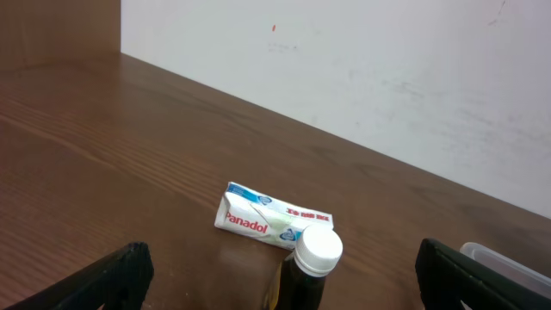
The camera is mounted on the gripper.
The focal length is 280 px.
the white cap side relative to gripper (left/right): right
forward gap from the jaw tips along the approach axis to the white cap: 2.6 inches
